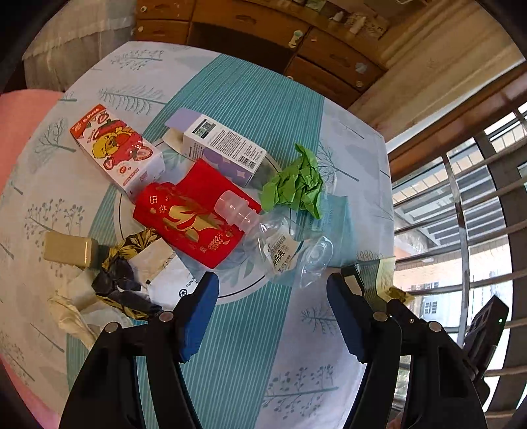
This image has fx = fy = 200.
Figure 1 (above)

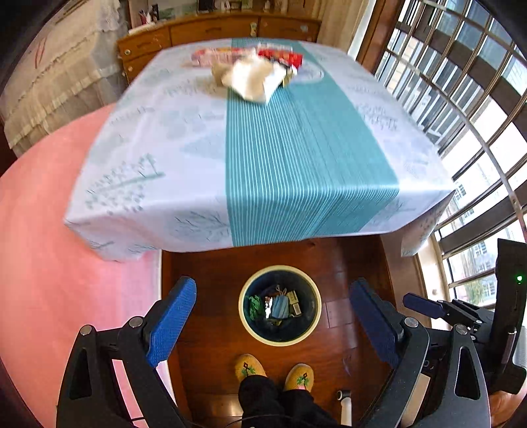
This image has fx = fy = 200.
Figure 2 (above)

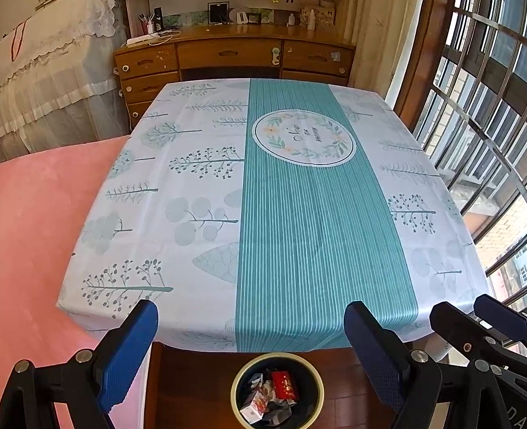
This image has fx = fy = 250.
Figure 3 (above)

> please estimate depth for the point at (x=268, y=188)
About 15.1 inches.
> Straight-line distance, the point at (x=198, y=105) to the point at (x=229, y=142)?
7.4 inches
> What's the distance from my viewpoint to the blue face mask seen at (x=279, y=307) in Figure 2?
It's 27.7 inches away.
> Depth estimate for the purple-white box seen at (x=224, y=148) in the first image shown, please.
7.2 inches.
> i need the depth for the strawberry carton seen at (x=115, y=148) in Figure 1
Somewhere near 5.4 inches.
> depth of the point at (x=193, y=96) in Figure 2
Looks like 11.2 inches.
